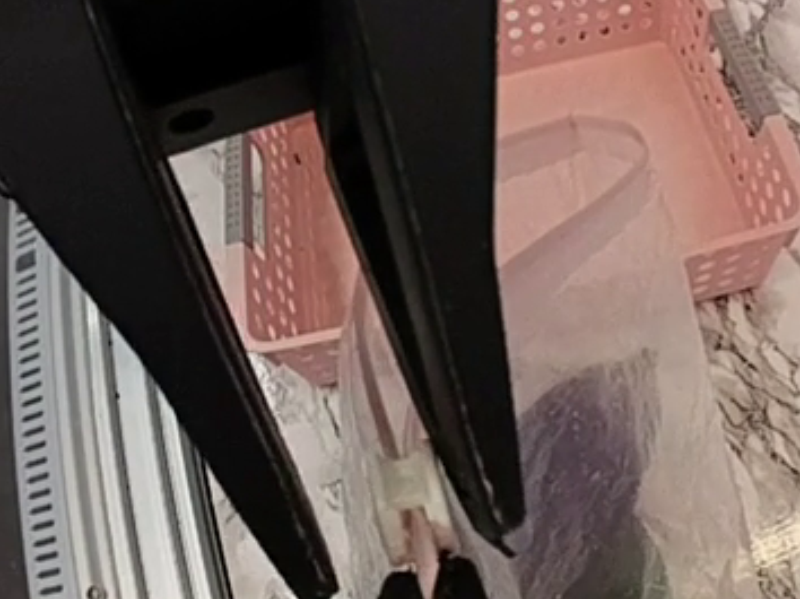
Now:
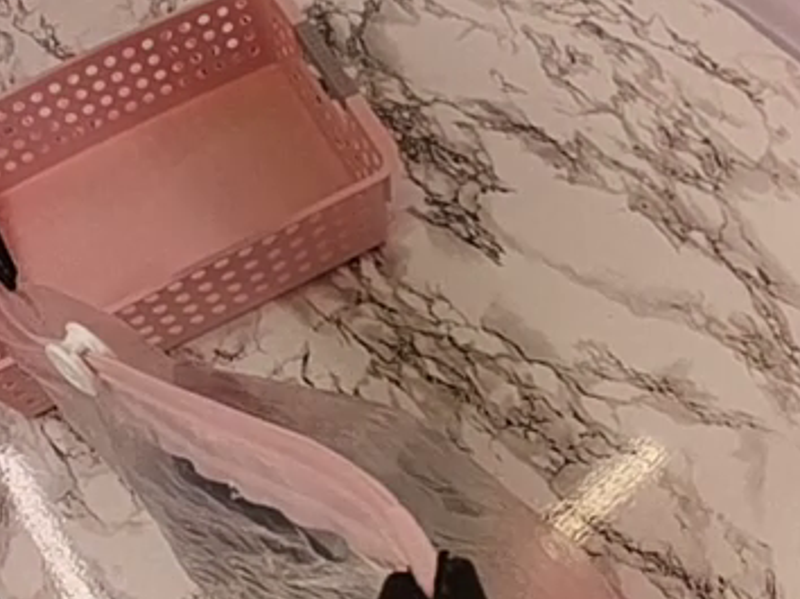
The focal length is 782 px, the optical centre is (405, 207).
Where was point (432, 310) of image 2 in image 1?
[794, 378]
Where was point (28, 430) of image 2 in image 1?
[309, 398]
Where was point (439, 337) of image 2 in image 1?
[795, 411]
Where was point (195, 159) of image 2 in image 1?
[560, 132]
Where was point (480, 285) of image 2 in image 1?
out of view
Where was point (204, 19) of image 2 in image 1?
out of view
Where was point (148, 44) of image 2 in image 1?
out of view
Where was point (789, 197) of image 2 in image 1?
out of view
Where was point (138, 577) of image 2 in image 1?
hidden
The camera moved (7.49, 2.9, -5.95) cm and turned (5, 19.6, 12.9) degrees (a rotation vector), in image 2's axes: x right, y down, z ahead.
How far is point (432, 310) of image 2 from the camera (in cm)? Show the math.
Same point in image 1: (794, 378)
Lens distortion: too large to triangulate
Estimated depth ≈ 48.2 cm
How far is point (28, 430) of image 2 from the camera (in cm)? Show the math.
Same point in image 1: (309, 398)
Lens distortion: too large to triangulate
Estimated depth ≈ 44.6 cm
